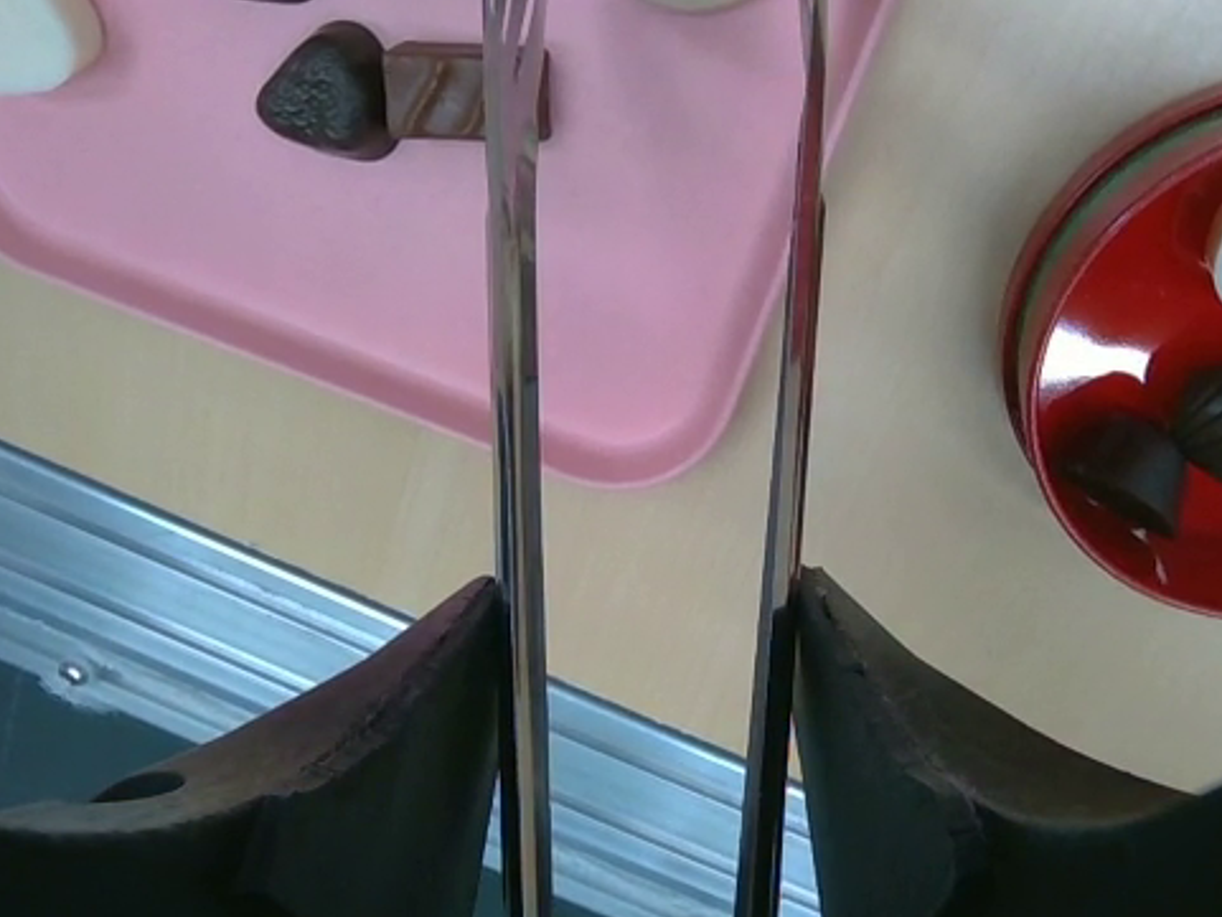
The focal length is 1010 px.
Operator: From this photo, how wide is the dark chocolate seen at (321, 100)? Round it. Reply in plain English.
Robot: I'd say 3 centimeters.
